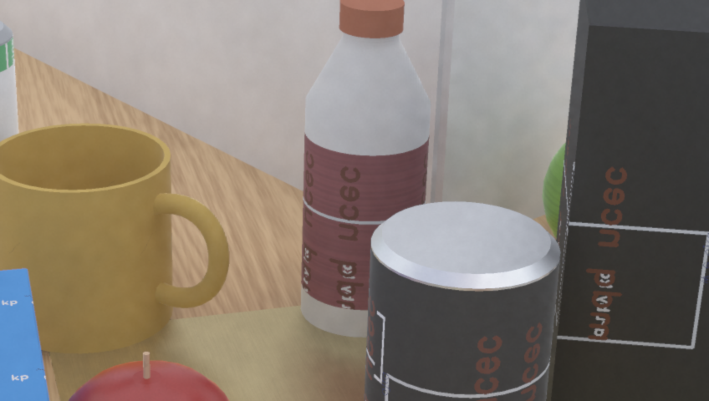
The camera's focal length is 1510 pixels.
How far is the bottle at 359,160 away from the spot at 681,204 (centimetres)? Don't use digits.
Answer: sixteen centimetres
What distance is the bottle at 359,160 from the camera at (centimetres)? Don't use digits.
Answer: seventy centimetres
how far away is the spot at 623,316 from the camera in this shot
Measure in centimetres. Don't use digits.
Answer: sixty-three centimetres
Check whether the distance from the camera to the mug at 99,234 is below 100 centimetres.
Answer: yes
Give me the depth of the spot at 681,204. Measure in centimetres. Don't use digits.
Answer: sixty centimetres
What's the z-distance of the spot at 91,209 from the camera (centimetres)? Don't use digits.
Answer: sixty-nine centimetres
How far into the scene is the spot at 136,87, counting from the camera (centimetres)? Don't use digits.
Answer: one hundred one centimetres
